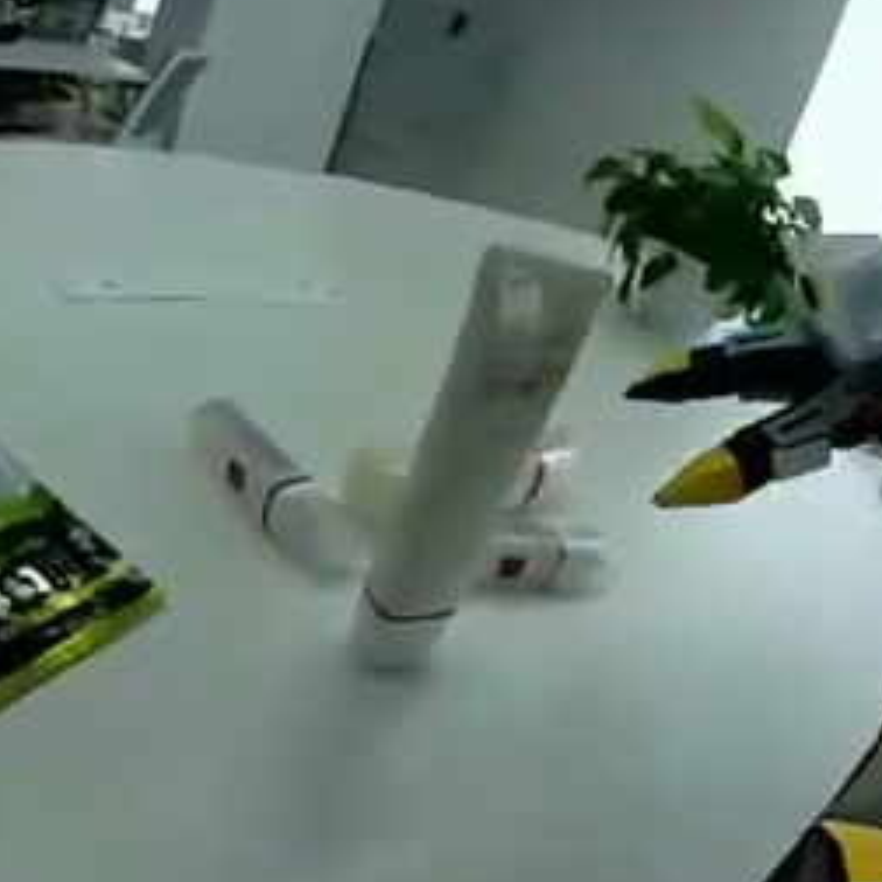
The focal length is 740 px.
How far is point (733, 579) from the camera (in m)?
0.497
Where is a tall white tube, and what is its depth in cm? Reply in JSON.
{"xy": [533, 309], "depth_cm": 23.7}
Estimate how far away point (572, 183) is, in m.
2.851
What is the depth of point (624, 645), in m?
0.393
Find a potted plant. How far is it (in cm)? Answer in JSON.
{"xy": [705, 232], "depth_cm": 93.2}
